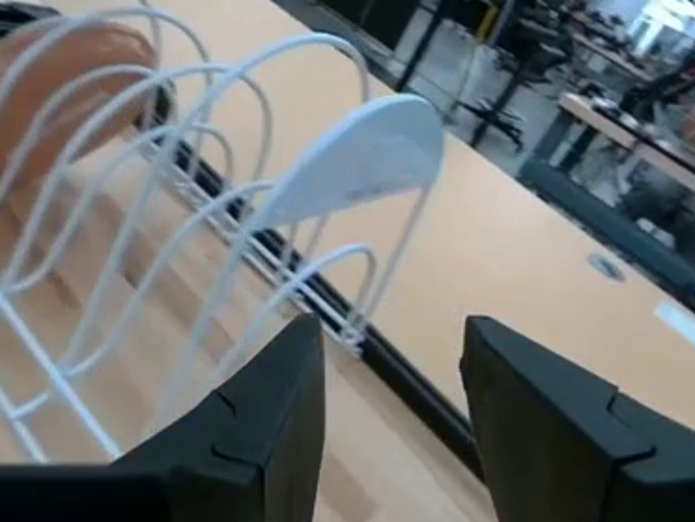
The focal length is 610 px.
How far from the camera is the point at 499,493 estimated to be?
9.0cm

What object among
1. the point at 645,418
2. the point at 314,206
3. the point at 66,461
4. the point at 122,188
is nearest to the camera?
the point at 645,418

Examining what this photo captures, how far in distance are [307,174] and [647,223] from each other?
2869 mm

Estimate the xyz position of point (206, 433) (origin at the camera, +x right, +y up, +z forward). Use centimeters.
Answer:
(-1.5, -1.8, 6.5)

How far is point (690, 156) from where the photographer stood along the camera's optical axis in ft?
7.17

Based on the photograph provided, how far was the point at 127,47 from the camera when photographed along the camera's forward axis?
1.327 feet

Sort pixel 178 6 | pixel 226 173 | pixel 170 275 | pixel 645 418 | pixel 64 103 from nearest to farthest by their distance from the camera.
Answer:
1. pixel 645 418
2. pixel 64 103
3. pixel 170 275
4. pixel 226 173
5. pixel 178 6

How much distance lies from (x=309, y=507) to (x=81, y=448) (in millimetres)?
295

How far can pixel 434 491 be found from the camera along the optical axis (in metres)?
0.44

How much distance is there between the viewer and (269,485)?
0.06 meters

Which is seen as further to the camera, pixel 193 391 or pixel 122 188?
pixel 122 188

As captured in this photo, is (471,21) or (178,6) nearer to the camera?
(178,6)

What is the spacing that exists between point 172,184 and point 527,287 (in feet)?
1.62

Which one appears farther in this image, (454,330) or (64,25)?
(454,330)

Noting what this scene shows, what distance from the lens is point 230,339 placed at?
1.520 feet

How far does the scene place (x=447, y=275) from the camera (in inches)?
29.13

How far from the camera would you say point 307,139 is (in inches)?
33.51

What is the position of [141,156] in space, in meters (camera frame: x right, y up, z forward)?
(-0.208, 0.106, 0.605)

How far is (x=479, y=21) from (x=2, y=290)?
2616 millimetres

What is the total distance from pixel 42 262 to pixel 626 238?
7.657 feet

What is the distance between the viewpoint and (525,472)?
0.08 metres

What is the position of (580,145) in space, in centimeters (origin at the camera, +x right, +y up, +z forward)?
(100.7, 50.4, 261.4)
